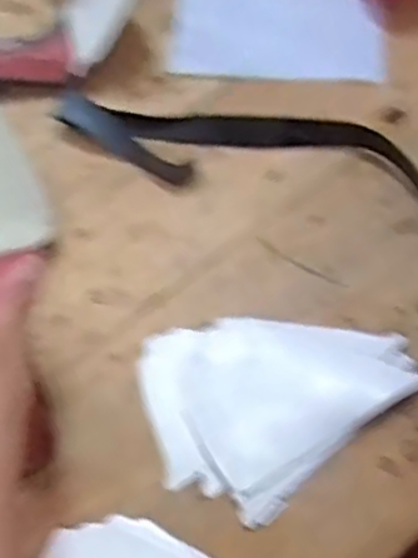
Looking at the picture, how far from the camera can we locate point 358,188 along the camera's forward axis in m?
0.573

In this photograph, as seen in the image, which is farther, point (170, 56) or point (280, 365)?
point (170, 56)

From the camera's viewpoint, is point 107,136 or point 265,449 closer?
point 265,449

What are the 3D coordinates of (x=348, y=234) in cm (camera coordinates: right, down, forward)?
(10.4, -3.2, 55.6)

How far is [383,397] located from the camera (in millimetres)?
486

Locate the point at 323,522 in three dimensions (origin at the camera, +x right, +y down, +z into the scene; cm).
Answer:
(7.1, 15.1, 45.6)

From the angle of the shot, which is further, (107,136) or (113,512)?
(107,136)

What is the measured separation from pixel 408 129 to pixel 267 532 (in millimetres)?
336

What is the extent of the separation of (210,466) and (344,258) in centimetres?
18.3

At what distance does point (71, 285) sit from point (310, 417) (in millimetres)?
198

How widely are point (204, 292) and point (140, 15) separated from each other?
28.9 cm

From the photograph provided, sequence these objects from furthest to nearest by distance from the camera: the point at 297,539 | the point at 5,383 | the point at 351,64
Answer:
the point at 351,64
the point at 297,539
the point at 5,383

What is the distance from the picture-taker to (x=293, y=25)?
2.187 ft

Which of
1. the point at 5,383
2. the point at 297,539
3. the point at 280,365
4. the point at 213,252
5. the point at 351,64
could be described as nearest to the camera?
the point at 5,383

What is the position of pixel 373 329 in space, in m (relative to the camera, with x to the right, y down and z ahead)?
(0.117, 0.036, 0.526)

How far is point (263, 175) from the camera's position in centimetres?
58.7

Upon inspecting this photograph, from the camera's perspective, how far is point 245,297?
1.775ft

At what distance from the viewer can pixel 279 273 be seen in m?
0.549

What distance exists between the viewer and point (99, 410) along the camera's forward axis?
50.9 centimetres

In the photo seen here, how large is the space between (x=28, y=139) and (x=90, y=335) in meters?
0.185

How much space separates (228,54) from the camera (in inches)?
26.00

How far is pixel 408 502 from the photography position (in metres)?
0.453

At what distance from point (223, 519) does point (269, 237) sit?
0.698 ft
